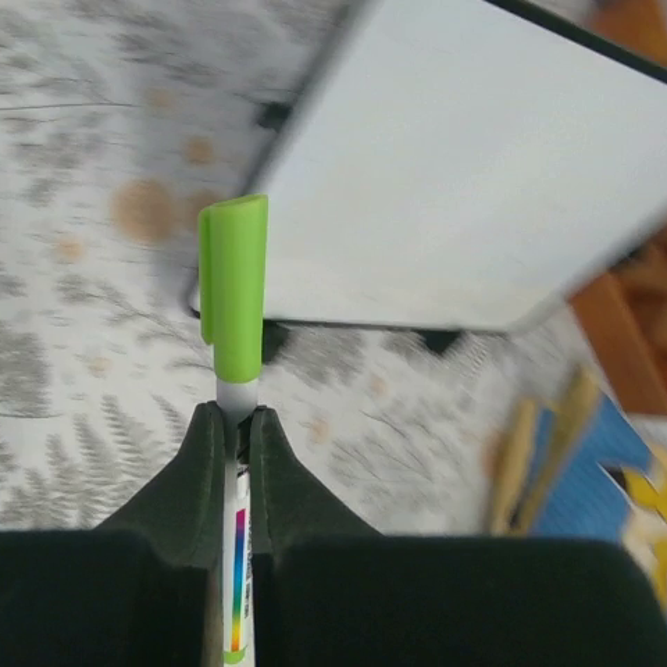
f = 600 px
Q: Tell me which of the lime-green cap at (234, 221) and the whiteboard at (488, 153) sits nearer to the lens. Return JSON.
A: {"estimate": "lime-green cap"}
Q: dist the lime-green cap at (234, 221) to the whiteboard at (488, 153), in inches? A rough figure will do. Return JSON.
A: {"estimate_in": 9}
